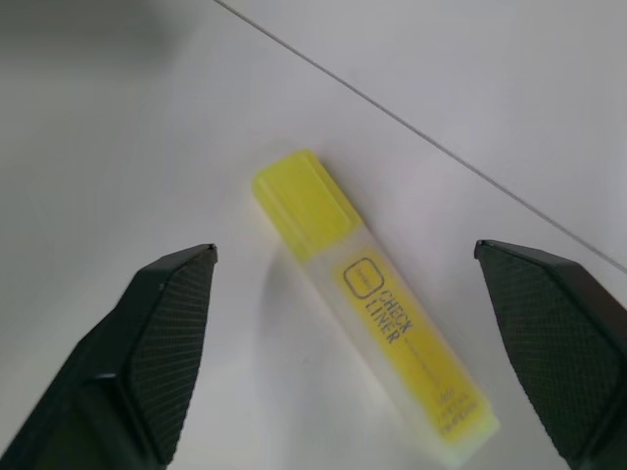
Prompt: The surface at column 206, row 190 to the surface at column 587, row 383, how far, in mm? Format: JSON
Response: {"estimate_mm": 125}

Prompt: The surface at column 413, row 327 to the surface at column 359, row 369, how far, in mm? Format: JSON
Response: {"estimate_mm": 26}

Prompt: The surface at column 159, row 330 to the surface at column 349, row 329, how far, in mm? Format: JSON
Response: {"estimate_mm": 81}

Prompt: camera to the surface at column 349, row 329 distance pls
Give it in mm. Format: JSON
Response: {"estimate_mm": 135}

